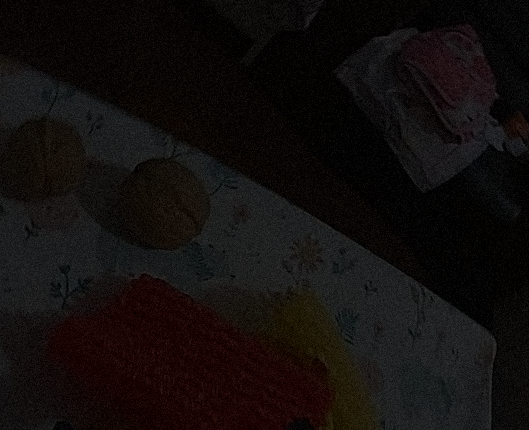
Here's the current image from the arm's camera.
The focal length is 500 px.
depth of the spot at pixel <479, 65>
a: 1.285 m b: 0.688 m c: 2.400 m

a

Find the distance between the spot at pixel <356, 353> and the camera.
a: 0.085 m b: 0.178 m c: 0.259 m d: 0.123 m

c

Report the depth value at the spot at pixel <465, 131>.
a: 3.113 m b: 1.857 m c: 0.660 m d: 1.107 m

d

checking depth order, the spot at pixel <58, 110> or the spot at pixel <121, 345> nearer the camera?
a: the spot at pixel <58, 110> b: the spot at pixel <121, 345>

b

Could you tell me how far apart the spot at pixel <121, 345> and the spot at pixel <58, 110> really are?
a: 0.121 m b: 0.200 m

a

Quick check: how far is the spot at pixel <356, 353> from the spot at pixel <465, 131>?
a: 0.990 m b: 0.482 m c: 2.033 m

a

